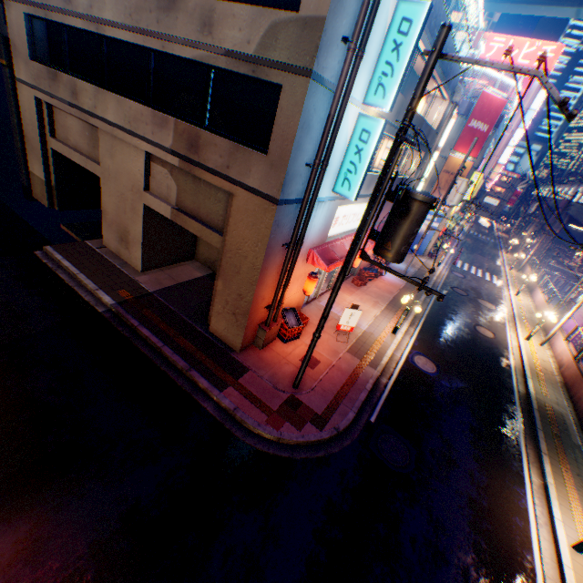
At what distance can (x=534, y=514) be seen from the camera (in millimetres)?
8930

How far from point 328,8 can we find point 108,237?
13.0 m

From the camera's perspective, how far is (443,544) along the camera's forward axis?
748cm

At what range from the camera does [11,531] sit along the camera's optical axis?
5.53 metres

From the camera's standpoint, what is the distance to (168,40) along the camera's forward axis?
857 cm

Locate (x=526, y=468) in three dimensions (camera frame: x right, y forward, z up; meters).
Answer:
(8.37, 10.36, -6.30)

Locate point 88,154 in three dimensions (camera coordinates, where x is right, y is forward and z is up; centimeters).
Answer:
(-939, 1350, 635)

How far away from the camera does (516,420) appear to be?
40.8 feet

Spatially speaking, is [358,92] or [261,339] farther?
[261,339]

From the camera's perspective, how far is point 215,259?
15.0 meters

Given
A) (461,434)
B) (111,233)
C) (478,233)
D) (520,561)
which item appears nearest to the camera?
(520,561)

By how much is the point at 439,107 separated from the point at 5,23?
33765mm

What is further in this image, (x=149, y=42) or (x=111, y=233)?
(x=111, y=233)

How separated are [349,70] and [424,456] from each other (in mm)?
11501

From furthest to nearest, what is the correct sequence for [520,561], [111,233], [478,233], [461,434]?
1. [478,233]
2. [111,233]
3. [461,434]
4. [520,561]

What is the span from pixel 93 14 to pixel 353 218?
12.4m

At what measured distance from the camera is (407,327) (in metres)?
16.6

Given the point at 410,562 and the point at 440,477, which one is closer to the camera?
the point at 410,562

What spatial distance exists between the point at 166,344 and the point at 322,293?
9.16 m

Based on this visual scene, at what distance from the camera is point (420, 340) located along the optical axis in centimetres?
1584

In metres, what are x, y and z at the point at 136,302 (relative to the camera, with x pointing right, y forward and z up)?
(-6.19, 11.62, -0.45)

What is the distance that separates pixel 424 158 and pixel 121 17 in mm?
18103

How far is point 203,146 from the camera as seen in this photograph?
354 inches
